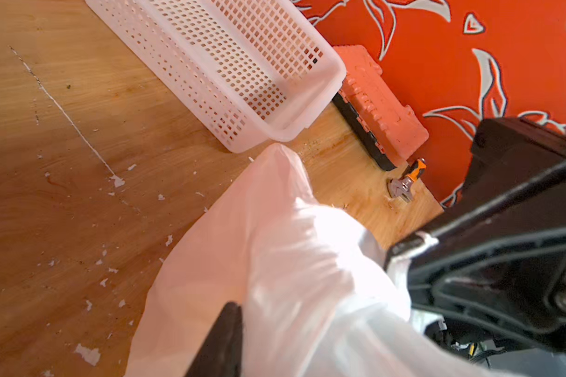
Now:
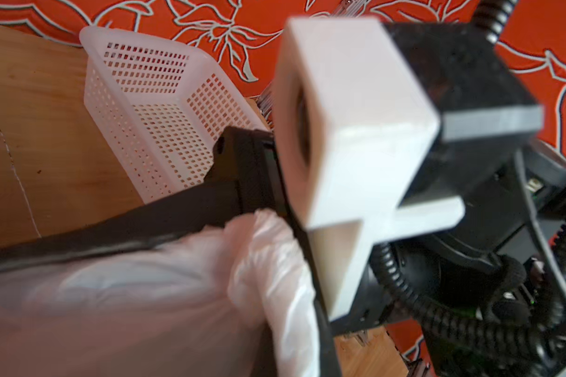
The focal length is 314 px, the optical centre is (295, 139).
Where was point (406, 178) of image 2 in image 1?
out of view
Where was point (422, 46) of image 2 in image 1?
moved
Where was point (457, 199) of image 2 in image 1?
moved
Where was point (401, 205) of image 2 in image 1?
moved
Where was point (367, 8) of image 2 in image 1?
out of view
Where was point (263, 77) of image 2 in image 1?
out of view
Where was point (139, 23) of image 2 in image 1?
out of view
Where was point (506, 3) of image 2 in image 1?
moved
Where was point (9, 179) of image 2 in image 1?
[43, 100]
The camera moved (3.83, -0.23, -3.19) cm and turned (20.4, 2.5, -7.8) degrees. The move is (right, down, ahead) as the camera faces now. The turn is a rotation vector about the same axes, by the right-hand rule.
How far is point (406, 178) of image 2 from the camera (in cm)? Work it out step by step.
Same point in image 1: out of view, so can't triangulate
Estimated depth ≈ 6.0 cm
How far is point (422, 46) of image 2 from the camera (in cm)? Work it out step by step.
Same point in image 1: it moved, so can't triangulate
Estimated depth ≈ 6.5 cm
